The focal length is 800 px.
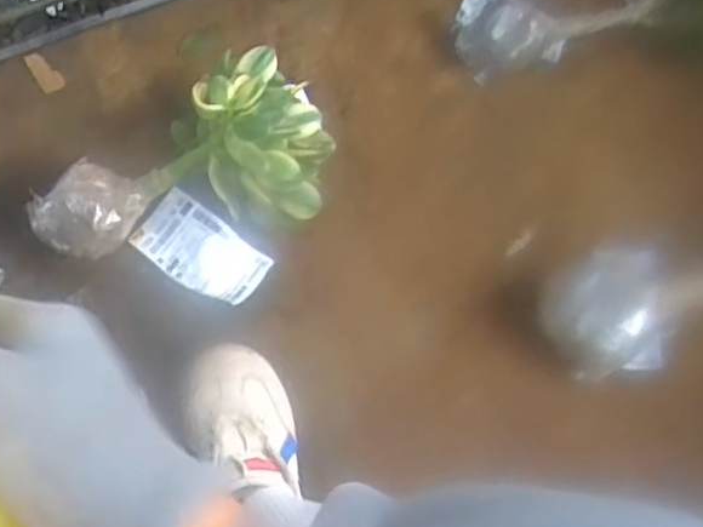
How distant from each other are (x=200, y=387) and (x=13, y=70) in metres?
0.409

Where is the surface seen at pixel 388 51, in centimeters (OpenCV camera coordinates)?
(4.1, -24.4, 93.4)

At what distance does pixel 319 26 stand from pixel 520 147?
0.900ft

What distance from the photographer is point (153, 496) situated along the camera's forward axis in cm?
23.5

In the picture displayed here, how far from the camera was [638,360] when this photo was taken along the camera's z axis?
807 mm

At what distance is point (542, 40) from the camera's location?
90.9 centimetres

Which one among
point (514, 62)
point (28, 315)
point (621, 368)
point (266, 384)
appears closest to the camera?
point (28, 315)

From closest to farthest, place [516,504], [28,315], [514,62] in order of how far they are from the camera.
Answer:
[28,315] < [516,504] < [514,62]

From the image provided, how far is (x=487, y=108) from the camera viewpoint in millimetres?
920

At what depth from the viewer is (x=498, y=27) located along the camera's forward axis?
0.902 meters

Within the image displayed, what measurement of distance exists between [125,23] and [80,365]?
729 mm

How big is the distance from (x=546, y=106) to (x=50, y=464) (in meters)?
0.825

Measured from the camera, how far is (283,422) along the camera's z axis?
709 millimetres

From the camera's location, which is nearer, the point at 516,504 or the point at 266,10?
the point at 516,504

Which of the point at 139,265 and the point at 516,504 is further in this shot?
the point at 139,265

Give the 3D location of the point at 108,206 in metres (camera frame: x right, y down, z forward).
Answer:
(-0.223, -0.052, 0.722)

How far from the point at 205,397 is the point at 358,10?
495mm

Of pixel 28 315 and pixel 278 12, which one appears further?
pixel 278 12

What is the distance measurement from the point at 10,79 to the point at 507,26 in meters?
0.541

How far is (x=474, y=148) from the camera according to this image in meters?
0.915

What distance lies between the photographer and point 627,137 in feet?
3.271

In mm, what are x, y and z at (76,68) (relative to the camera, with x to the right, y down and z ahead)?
(-299, -212, 857)

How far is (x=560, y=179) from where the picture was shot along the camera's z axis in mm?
972
